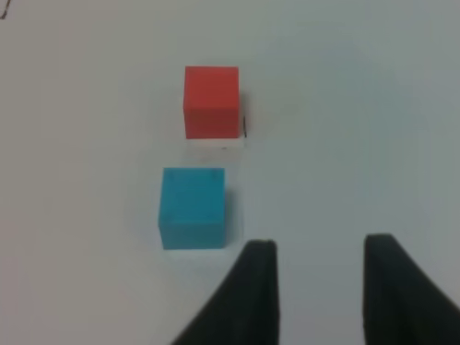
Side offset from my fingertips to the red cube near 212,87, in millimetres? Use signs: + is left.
56
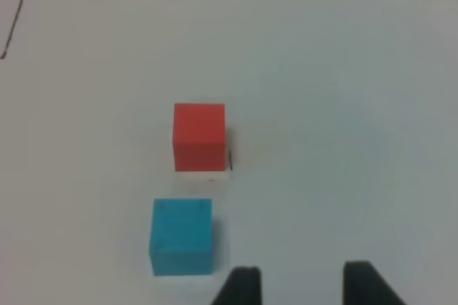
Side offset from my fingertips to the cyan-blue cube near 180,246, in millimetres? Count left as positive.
63
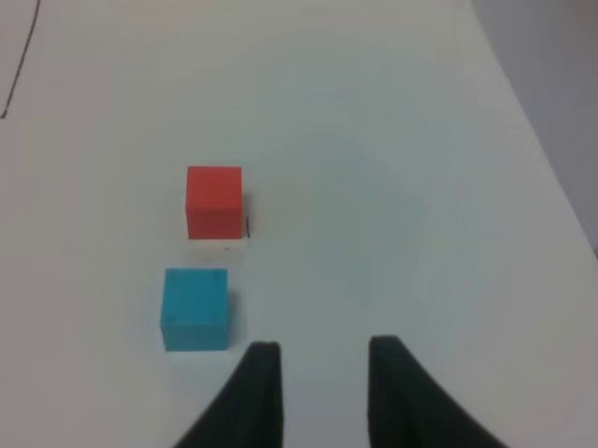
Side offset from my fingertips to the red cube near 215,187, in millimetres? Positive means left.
56
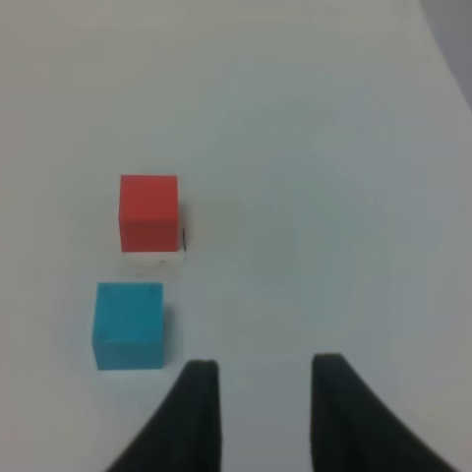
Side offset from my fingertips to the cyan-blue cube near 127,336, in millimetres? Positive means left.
63
